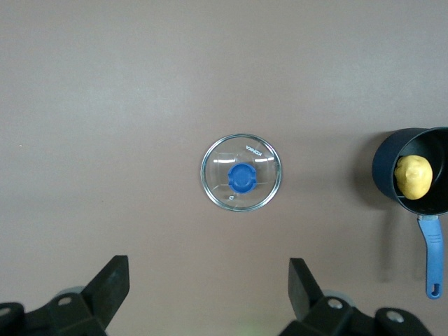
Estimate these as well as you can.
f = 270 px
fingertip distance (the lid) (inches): 14
